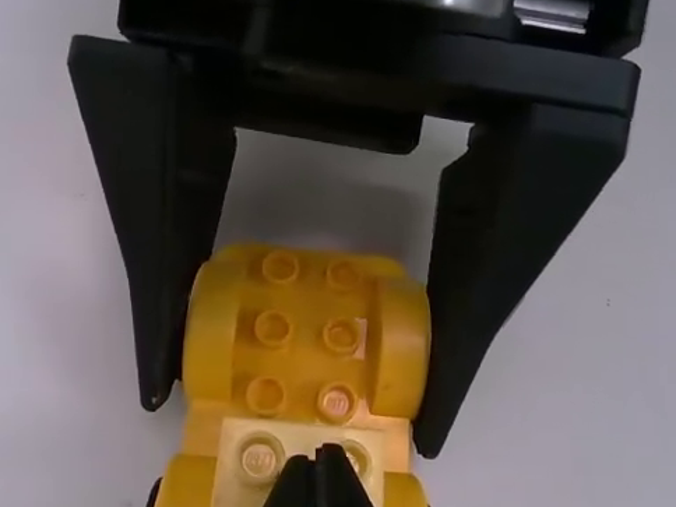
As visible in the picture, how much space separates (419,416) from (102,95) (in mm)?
91

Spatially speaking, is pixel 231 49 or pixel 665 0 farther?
pixel 665 0

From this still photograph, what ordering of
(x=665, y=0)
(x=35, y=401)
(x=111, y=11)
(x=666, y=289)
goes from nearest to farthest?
(x=35, y=401) → (x=666, y=289) → (x=111, y=11) → (x=665, y=0)

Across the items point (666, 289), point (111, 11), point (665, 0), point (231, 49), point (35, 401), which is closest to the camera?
point (231, 49)

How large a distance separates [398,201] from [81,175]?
0.331 feet

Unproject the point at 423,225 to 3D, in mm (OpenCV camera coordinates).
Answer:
(27, -9, 177)

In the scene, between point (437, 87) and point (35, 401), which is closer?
point (437, 87)

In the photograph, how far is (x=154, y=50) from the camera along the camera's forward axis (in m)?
0.096

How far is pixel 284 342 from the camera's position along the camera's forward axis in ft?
0.371

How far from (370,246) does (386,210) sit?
0.048 ft

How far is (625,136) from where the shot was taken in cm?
9.7

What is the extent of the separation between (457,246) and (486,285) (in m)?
0.017

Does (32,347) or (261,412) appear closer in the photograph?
(261,412)

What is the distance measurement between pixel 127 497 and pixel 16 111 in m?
0.129

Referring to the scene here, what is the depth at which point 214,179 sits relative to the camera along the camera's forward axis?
0.137 metres

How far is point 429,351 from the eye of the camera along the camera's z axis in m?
0.117

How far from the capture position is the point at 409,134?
14.7 cm

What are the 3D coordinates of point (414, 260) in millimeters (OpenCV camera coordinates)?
(23, 2, 170)

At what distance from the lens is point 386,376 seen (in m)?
0.113

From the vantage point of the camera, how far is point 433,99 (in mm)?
109

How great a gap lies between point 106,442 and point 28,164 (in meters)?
0.092

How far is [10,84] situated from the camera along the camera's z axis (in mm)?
181

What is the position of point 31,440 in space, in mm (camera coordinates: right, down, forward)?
(-77, 47, 131)
